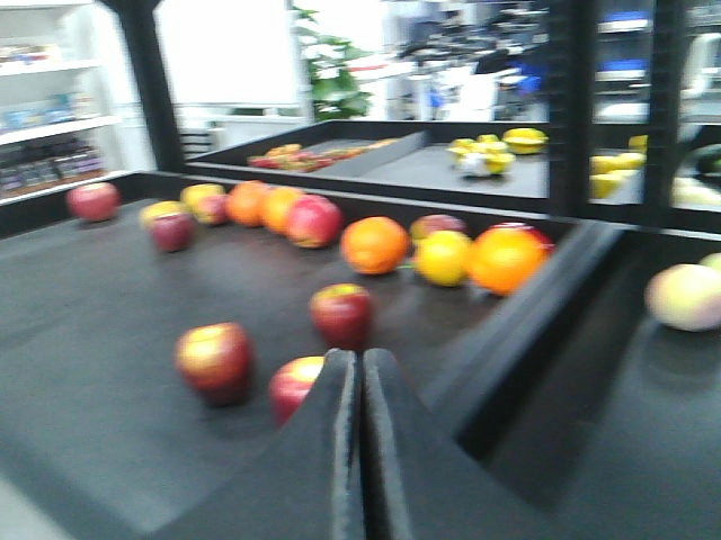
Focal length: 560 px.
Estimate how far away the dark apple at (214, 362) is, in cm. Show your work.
Real size ≈ 8.3 cm
Endpoints: (209, 325), (221, 405)
Apparent size = √((221 - 209)² + (405 - 325)²) = 81 px
Distance = focal length × real size / apparent size = 560 × 8.3 / 81 = 57.4 cm
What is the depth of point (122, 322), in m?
0.793
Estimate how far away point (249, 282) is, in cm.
89.3
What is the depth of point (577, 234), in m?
0.794
